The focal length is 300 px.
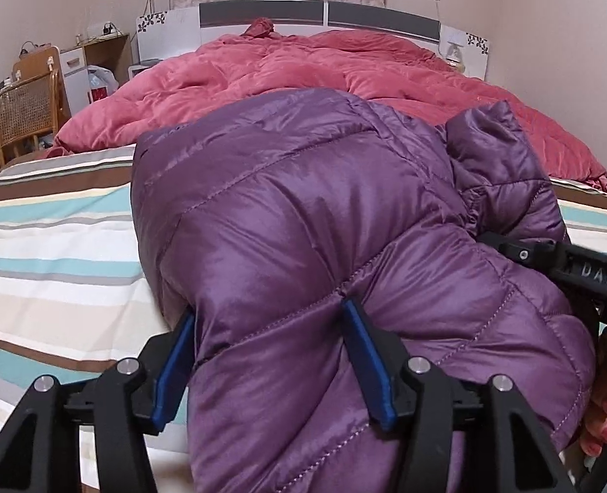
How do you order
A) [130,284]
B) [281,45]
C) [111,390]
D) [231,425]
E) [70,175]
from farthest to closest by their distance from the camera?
[281,45], [70,175], [130,284], [231,425], [111,390]

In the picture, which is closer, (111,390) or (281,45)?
(111,390)

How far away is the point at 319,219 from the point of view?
12.8 cm

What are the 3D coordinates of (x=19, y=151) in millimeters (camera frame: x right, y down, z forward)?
(-1222, -406, 816)

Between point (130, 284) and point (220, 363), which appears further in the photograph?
point (130, 284)

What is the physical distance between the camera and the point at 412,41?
6.001 ft

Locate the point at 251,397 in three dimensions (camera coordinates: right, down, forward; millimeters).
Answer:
(-16, 51, 92)

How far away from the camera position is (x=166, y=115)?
0.550m

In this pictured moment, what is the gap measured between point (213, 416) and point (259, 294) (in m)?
0.048

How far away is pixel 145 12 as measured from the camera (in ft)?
5.097

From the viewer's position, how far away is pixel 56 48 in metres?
0.967

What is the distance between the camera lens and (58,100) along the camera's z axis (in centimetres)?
76.8

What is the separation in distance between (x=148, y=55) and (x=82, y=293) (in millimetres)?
2361

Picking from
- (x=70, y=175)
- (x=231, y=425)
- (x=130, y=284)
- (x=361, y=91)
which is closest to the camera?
(x=231, y=425)

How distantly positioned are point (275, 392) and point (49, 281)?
0.898 ft

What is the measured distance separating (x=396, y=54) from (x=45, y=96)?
6.208 ft

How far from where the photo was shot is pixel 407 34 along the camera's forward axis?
1.780 metres

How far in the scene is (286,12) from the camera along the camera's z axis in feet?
5.471

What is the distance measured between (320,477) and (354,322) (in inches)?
2.26

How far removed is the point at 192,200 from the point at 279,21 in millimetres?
2237

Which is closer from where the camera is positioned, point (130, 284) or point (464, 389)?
point (464, 389)

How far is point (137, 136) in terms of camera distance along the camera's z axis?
496 millimetres

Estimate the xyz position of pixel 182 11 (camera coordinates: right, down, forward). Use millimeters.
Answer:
(-832, -1729, 1562)
